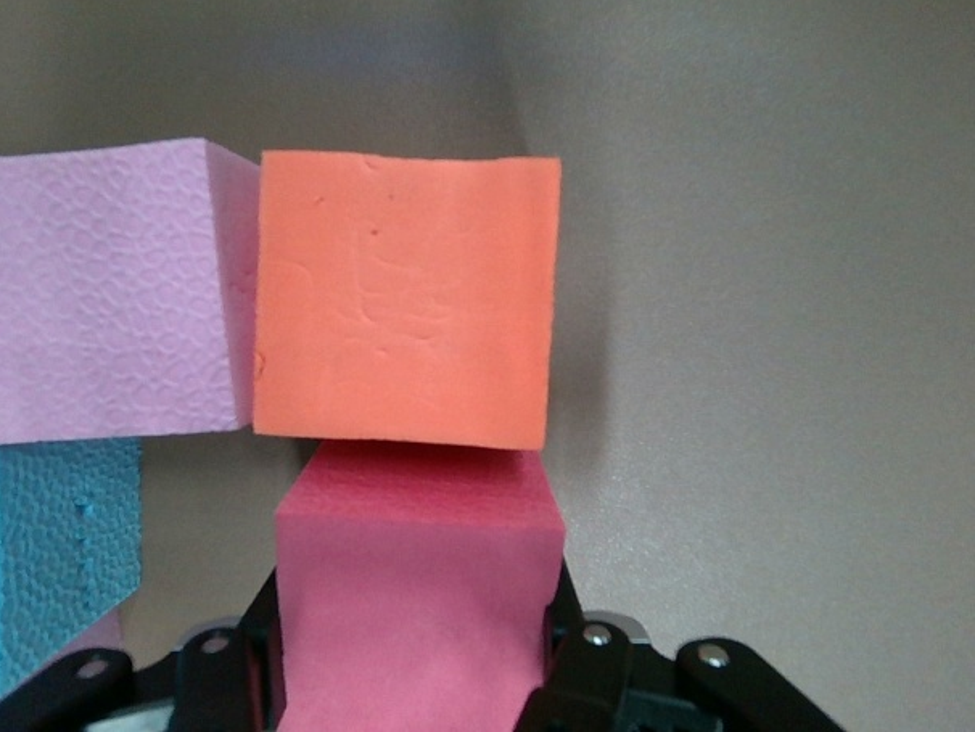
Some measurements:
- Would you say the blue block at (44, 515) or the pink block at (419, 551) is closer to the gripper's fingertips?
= pink block
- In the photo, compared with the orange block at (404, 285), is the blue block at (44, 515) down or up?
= down
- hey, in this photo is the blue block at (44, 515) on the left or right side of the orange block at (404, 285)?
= left
